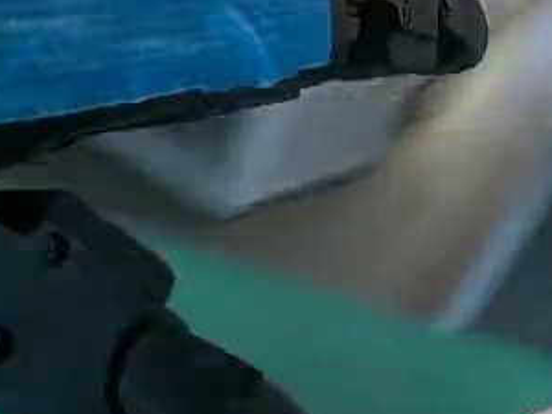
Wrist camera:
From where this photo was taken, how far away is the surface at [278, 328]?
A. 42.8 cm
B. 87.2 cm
A
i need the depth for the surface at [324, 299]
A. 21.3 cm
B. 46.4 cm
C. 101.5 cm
B
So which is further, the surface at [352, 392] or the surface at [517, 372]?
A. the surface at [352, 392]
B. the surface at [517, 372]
B
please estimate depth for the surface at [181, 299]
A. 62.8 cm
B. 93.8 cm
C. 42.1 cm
C
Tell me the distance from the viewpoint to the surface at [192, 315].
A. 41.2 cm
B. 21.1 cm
A
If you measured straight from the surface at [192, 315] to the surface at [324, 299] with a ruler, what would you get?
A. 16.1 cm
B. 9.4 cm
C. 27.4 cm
B
